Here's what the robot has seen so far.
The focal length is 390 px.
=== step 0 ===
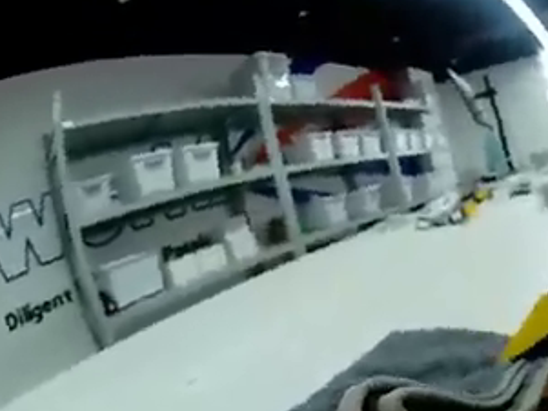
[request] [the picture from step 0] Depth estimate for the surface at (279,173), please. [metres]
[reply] About 2.80 m
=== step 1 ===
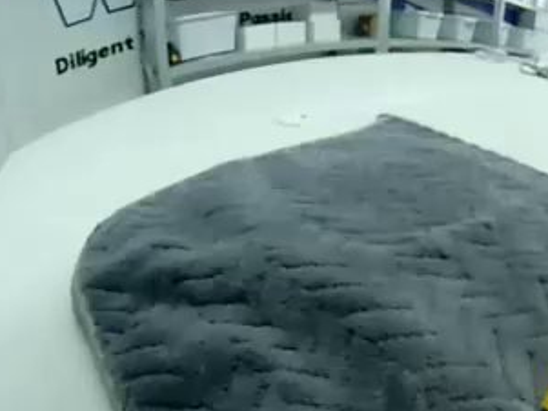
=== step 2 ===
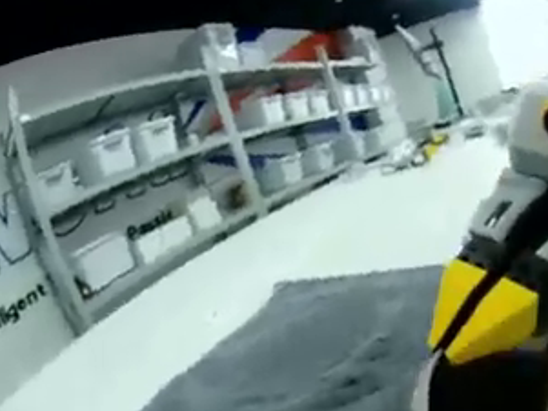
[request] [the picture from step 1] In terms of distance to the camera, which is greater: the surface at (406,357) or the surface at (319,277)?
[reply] The surface at (319,277)
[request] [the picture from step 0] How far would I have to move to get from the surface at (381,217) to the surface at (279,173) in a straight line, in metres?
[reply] About 1.27 m
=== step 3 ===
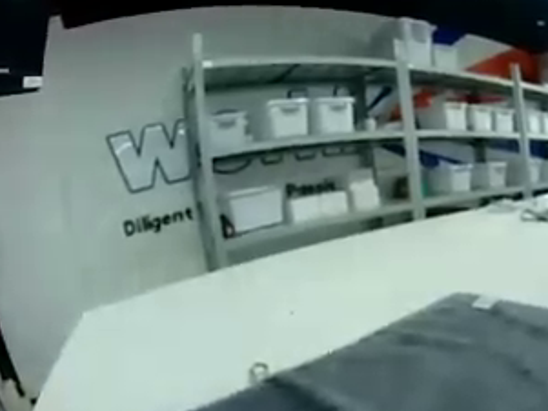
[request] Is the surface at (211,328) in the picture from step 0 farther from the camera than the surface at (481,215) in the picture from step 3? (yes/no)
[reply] No
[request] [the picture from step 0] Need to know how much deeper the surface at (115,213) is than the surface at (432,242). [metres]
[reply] About 1.13 m
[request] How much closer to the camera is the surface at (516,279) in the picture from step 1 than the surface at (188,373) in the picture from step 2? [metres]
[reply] 0.18 m
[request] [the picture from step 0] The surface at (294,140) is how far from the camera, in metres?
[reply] About 3.37 m
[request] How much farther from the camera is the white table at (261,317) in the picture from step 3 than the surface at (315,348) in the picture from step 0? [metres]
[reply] 0.20 m
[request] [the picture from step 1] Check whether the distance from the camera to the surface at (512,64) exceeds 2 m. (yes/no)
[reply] No
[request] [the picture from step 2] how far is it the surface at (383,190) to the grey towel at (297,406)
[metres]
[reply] About 0.86 m
